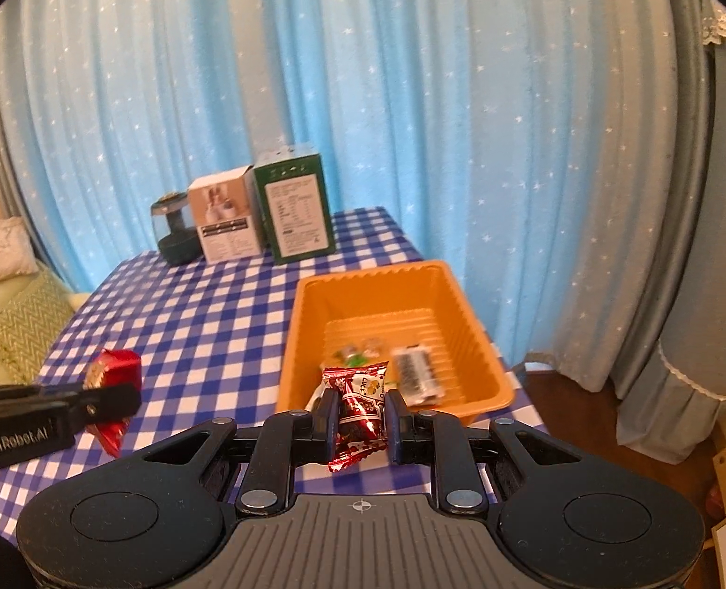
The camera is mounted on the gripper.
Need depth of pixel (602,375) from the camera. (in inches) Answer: 43.2 inches.
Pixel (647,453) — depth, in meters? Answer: 0.865 meters.
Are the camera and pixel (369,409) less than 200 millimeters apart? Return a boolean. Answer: True
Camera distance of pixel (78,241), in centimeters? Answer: 111.6 centimeters.
